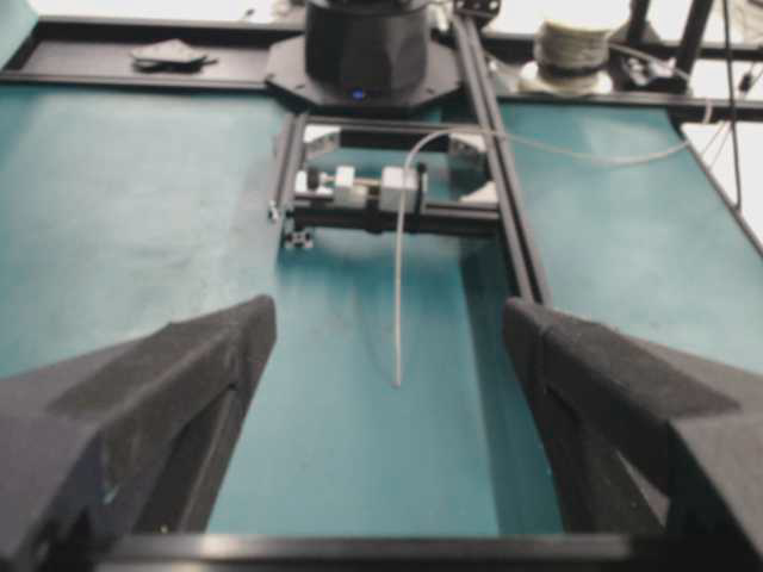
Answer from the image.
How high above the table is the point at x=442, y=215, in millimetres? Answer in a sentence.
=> Its height is 21 millimetres.
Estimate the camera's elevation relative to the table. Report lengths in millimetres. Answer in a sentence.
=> It's 327 millimetres up.
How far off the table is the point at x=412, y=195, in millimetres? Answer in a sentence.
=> It's 36 millimetres up.
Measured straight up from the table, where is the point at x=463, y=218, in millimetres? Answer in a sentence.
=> It's 20 millimetres up.
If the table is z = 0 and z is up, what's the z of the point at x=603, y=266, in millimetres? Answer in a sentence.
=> Its height is 0 millimetres.
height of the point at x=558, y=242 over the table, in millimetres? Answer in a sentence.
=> Its height is 0 millimetres.
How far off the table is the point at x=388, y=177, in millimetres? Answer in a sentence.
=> Its height is 44 millimetres.
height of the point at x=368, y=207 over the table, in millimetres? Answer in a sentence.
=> It's 23 millimetres up.
